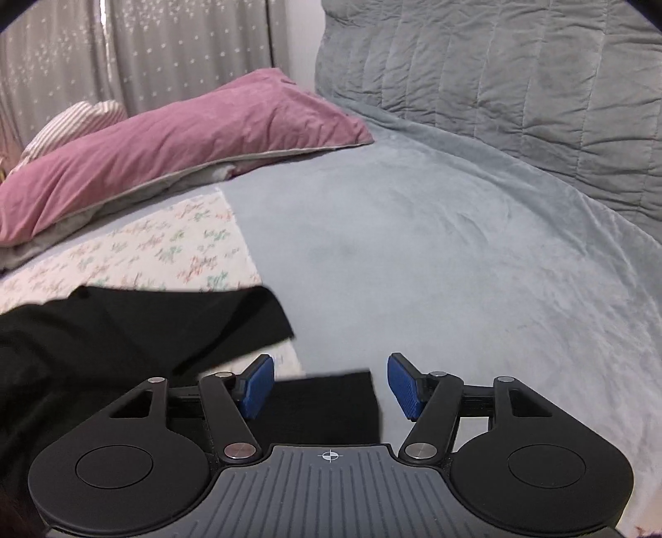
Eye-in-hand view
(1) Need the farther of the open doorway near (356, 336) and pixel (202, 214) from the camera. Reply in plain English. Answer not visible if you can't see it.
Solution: not visible
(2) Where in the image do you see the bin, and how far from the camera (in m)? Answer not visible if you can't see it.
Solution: not visible
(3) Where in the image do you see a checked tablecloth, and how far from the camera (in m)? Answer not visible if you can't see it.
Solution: not visible
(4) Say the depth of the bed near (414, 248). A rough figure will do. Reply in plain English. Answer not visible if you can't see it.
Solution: The estimated depth of the bed near (414, 248) from the camera is 0.38 meters.
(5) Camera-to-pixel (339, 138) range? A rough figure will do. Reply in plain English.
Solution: Pixel (339, 138) is at a depth of 0.70 meters.
